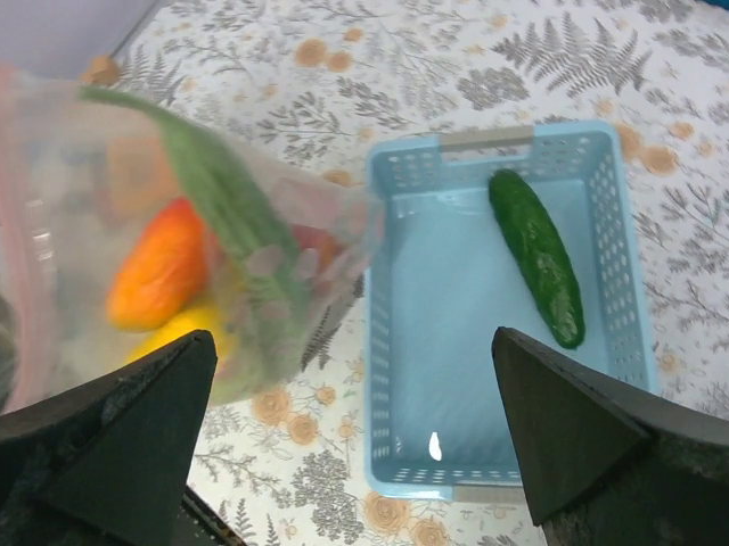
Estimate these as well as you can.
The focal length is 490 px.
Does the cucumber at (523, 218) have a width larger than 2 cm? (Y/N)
Y

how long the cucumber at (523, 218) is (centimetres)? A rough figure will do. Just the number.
17

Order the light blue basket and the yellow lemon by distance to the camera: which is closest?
yellow lemon

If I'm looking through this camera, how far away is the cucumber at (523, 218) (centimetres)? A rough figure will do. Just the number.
44

